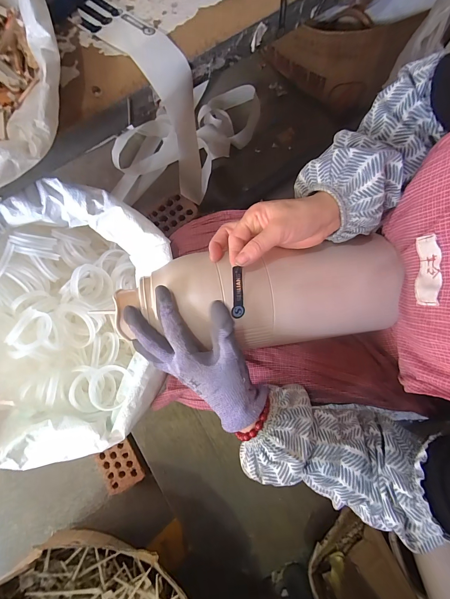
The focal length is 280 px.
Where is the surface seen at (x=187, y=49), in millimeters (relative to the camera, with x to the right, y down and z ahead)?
(-49, -326, 363)

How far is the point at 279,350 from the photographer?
0.39 meters

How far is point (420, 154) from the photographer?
28.4 centimetres

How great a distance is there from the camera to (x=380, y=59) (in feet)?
3.12

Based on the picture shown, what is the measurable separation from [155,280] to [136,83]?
0.854 ft

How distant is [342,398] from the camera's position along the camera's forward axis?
1.330 ft

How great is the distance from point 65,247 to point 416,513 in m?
0.55

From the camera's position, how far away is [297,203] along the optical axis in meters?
0.27

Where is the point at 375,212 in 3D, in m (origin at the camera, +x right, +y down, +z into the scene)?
(0.154, -0.089, 0.285)

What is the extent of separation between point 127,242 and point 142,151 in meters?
0.85

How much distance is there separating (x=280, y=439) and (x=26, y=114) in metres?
0.42

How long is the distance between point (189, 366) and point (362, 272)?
22.7 cm

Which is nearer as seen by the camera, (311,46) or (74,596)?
(74,596)

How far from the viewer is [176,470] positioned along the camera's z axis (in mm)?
809

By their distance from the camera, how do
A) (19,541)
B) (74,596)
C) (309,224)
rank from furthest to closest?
1. (19,541)
2. (74,596)
3. (309,224)

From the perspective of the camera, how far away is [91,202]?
40.4 cm

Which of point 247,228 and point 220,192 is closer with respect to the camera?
point 247,228

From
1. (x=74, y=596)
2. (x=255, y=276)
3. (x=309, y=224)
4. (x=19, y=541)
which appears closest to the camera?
(x=309, y=224)

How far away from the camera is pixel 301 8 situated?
1.350 feet

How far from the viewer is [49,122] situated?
296mm

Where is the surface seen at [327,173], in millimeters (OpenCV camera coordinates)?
(103, -127, 281)

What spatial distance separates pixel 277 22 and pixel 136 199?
794mm

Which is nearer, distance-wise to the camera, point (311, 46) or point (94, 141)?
point (94, 141)
